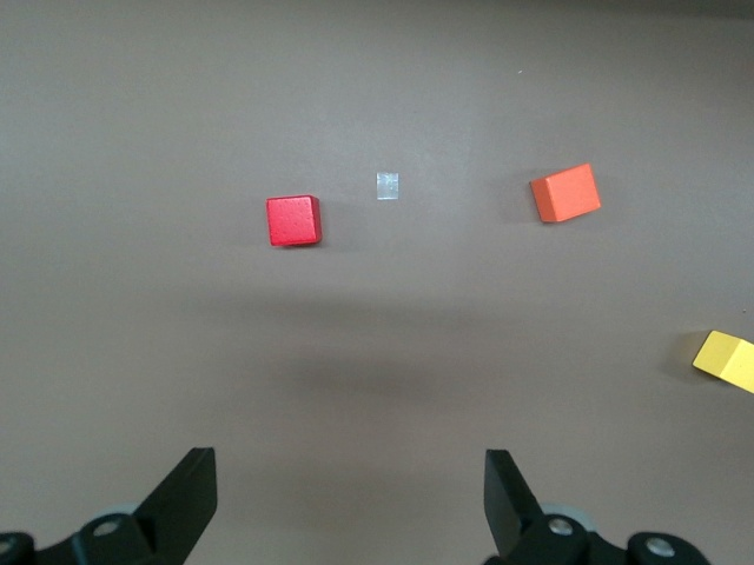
The red block at (295, 224) lies roughly 34.5 centimeters from the fingertips.
